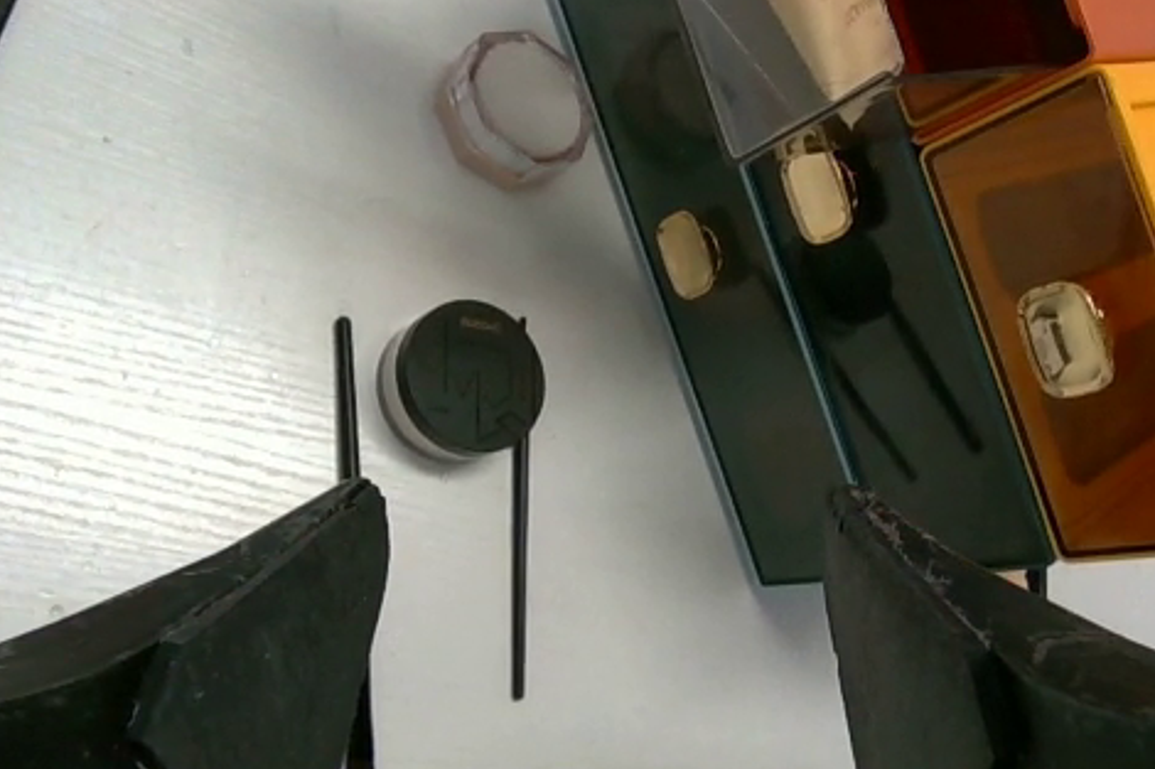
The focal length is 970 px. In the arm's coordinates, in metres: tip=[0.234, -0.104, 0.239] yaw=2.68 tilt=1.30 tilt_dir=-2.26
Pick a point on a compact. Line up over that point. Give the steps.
Compact: pixel (460, 382)
Where the gripper would land: (176, 618)
Error right in the picture ≈ 0.082 m
Error up in the picture ≈ 0.095 m
Picture right, in the arm's axes = (cos(yaw), sin(yaw)) = (cos(2.68), sin(2.68)) = (-0.895, 0.445)
Picture up, in the arm's axes = (-sin(yaw), cos(yaw)) = (-0.445, -0.895)
Move = error right × picture right + error up × picture up = 0.082 × (-0.895, 0.445) + 0.095 × (-0.445, -0.895) = (-0.116, -0.049) m
Target = tip + move = (0.234, -0.104) + (-0.116, -0.049) = (0.118, -0.153) m
Distance to move = √((-0.116)² + (-0.049)²) = 0.126 m
Lined up already (within 0.02 m)? 0.126 ≥ 0.02, so no
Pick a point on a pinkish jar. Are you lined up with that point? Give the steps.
Pinkish jar: pixel (519, 104)
Where the gripper would land: (176, 618)
Error right in the picture ≈ 0.098 m
Error up in the picture ≈ 0.226 m
Picture right, in the arm's axes = (cos(yaw), sin(yaw)) = (cos(2.68), sin(2.68)) = (-0.895, 0.445)
Picture up, in the arm's axes = (-sin(yaw), cos(yaw)) = (-0.445, -0.895)
Move = error right × picture right + error up × picture up = 0.098 × (-0.895, 0.445) + 0.226 × (-0.445, -0.895) = (-0.188, -0.159) m
Target = tip + move = (0.234, -0.104) + (-0.188, -0.159) = (0.046, -0.263) m
Distance to move = √((-0.188)² + (-0.159)²) = 0.246 m
Lined up (within 0.02 m)? 0.246 ≥ 0.02, so no
